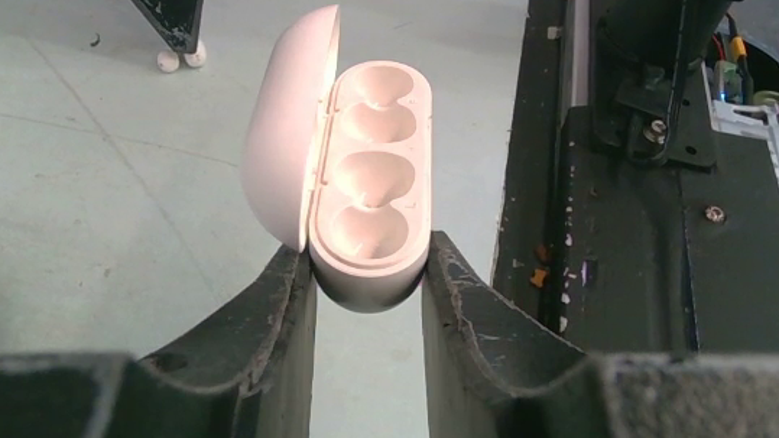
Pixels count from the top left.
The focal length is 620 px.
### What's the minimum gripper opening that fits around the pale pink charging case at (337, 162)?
1.5in

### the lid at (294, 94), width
0.5in

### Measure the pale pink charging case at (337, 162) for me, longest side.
2.6in

